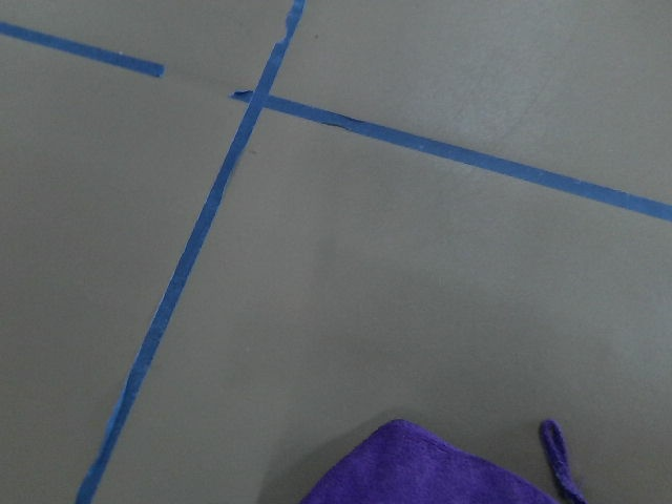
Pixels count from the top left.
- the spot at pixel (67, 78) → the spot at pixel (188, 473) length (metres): 0.277
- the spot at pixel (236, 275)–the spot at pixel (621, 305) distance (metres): 0.225
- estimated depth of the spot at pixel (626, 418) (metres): 0.263
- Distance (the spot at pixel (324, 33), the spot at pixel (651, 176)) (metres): 0.231
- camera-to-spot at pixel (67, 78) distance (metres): 0.341
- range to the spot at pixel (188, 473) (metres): 0.268
